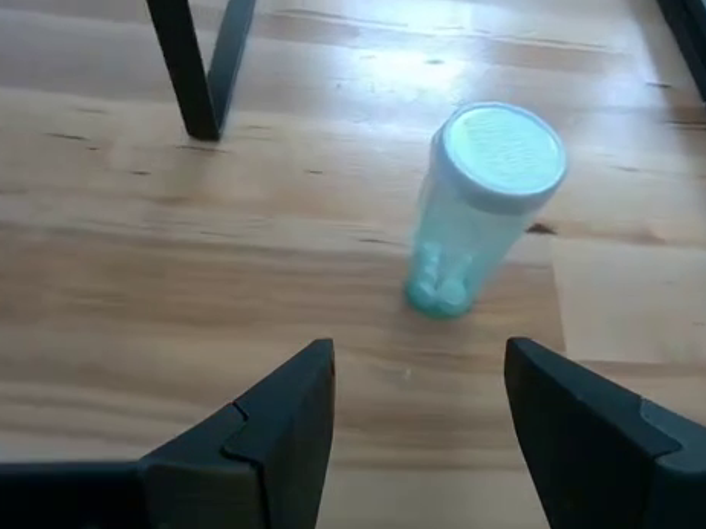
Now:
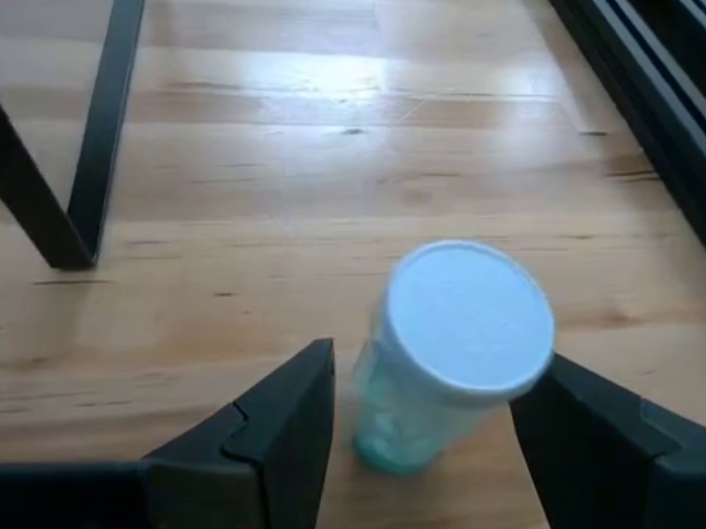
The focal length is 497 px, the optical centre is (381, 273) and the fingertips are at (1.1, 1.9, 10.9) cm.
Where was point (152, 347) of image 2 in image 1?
[257, 201]
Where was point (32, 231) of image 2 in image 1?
[180, 94]
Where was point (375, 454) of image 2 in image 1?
[420, 293]
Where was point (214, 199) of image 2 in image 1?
[314, 102]
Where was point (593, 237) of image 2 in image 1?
[641, 171]
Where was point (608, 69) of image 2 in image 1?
[683, 25]
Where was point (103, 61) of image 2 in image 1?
out of view
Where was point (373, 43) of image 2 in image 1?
out of view
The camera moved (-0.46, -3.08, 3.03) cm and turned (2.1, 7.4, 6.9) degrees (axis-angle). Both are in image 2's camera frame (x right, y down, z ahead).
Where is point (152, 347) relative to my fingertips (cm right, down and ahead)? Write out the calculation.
Same point in image 1: (257, 201)
Lens distortion: small
With the camera's turn undone = (257, 201) rotated by (-2.1, -7.4, -6.9) degrees = (180, 237)
Parallax in y = 237 - 347 = -110 px
Pixels from centre = 237 - 273 = -36 px
Depth = (focal length · move down - pixels from centre · move ahead) / parallax = (497 · (-3.08) - (-36) · 3.03) / (-110) = (-1530.76 - (-109.08)) / (-110) = -1421.68 / (-110) = 12.9 cm
Right of the camera = (x - centre x) · depth / focal length = (152 - 381) · 12.9 / 497 = -5.9 cm
Down from the camera = (y - centre y) · depth / focal length = (347 - 273) · 12.9 / 497 = 1.9 cm
Offset = (right, down, depth) - fingertips = (-5.9, 1.9, 12.9) - (1.1, 1.9, 10.9) = (-7.0, 0.0, 2.0) cm
Is that point where the fingertips would close? no
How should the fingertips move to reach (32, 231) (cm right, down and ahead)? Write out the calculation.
Same point in image 1: (180, 94)
Lens distortion: small
With the camera's turn undone = (180, 94) rotated by (-2.1, -7.4, -6.9) degrees = (83, 134)
Parallax in y = 134 - 231 = -97 px
Pixels from centre = 134 - 273 = -139 px
Depth = (focal length · move down - pixels from centre · move ahead) / parallax = (497 · (-3.08) - (-139) · 3.03) / (-97) = (-1530.76 - (-421.17)) / (-97) = -1109.59 / (-97) = 11.4 cm
Right of the camera = (x - centre x) · depth / focal length = (32 - 381) · 11.4 / 497 = -8.0 cm
Down from the camera = (y - centre y) · depth / focal length = (231 - 273) · 11.4 / 497 = -1.0 cm
Offset = (right, down, depth) - fingertips = (-8.0, -1.0, 11.4) - (1.1, 1.9, 10.9) = (-9.1, -2.9, 0.5) cm
Is that point where the fingertips would close? no
